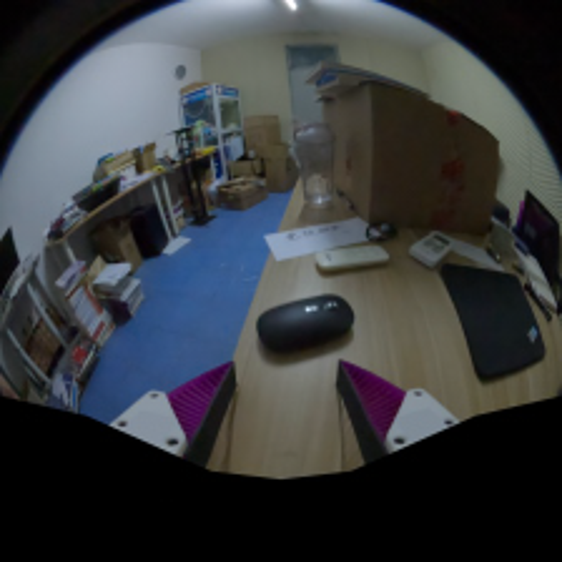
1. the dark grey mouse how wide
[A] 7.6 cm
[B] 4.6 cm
[B] 4.6 cm
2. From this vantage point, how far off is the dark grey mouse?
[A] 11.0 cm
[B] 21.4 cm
[B] 21.4 cm
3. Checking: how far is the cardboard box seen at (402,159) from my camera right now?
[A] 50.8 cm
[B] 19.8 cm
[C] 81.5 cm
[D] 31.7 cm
[D] 31.7 cm
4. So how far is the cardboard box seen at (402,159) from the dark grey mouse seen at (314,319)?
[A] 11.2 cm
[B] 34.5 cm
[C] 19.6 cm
[B] 34.5 cm
